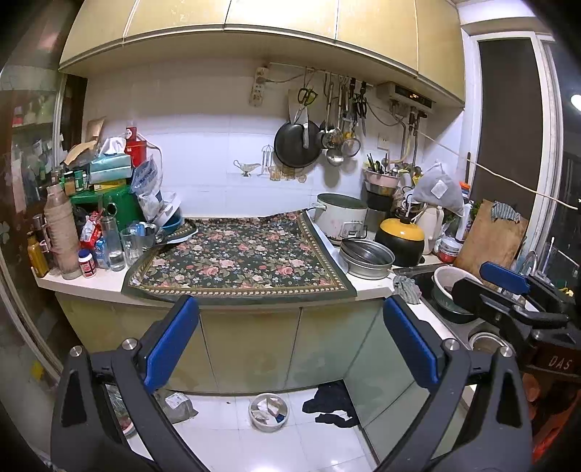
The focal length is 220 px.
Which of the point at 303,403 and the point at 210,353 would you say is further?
the point at 303,403

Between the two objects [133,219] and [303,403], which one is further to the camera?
[303,403]

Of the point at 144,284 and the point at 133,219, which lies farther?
the point at 133,219

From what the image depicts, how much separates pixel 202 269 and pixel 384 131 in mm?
1081

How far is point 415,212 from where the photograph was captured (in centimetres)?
97.7

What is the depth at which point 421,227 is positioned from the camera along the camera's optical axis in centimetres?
92.3

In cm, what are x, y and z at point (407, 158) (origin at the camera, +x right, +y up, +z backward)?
(66.6, 43.3, -108.9)

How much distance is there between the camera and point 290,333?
735 mm

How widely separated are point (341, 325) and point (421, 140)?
3.606 feet

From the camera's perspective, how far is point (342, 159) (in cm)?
97.9

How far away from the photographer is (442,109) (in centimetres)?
87.4

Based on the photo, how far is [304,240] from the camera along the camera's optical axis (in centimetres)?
99.3

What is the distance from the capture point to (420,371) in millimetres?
67

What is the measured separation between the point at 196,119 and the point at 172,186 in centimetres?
33.1

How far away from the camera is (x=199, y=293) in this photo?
0.588m

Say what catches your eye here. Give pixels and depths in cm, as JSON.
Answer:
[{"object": "desk", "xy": [371, 287], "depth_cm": 70.7}]

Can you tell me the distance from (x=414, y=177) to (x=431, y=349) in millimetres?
1286

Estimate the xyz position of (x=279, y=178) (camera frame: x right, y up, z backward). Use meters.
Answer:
(-0.054, 0.265, -1.040)
